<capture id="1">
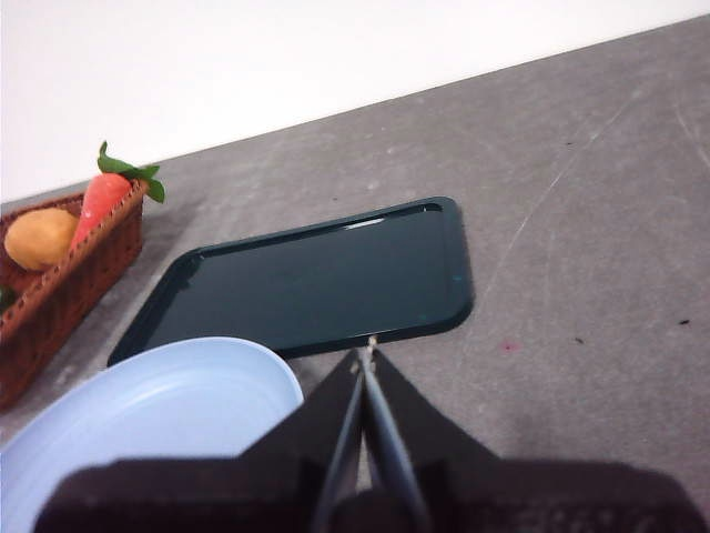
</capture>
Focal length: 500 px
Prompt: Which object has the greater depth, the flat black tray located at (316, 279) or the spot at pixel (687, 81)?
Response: The spot at pixel (687, 81).

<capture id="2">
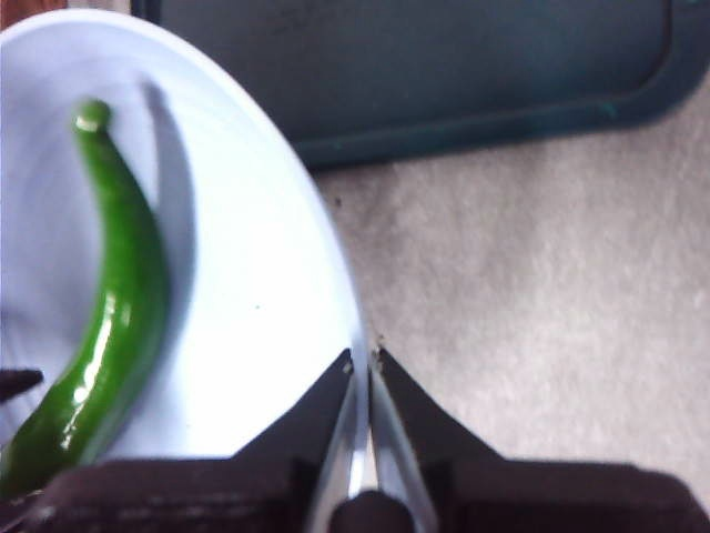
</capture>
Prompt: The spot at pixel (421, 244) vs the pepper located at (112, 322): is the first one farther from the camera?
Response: Yes.

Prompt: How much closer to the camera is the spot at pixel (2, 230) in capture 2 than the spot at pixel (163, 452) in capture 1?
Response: 10.8 cm.

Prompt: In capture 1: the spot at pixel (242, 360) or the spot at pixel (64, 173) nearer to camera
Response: The spot at pixel (242, 360).

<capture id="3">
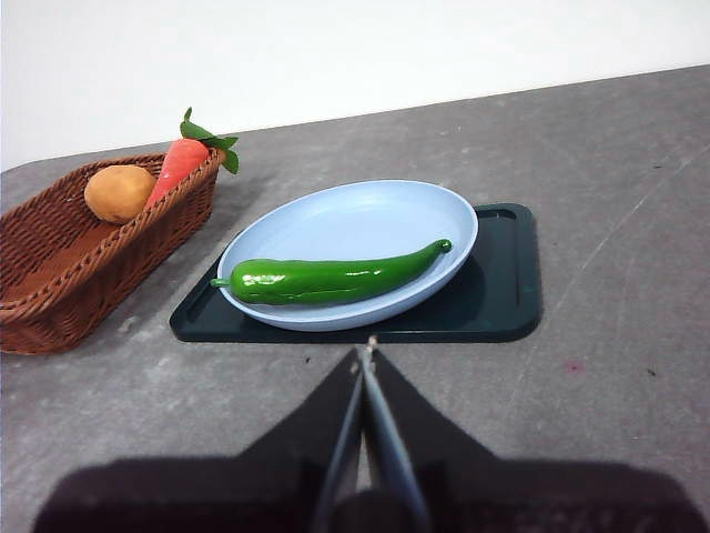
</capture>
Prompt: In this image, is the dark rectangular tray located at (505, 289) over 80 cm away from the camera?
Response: No.

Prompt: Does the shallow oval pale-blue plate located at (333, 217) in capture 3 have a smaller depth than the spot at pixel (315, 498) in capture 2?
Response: No.

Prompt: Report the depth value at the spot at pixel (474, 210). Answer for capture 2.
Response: 20.5 cm.

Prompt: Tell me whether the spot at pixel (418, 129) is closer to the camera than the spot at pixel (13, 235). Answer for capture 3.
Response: No.

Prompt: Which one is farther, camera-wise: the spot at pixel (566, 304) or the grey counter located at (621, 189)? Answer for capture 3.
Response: The grey counter located at (621, 189).

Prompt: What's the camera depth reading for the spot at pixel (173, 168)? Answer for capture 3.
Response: 48.7 cm.

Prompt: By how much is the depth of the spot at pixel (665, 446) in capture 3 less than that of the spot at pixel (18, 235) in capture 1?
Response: 25.8 cm.

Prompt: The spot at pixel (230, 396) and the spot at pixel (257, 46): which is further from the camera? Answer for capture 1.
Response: The spot at pixel (257, 46).

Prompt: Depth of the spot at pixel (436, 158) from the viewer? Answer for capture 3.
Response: 55.4 cm.

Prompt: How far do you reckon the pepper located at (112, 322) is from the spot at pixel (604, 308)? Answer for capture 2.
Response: 17.4 cm.

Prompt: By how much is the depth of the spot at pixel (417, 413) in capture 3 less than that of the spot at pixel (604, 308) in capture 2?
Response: 9.2 cm.

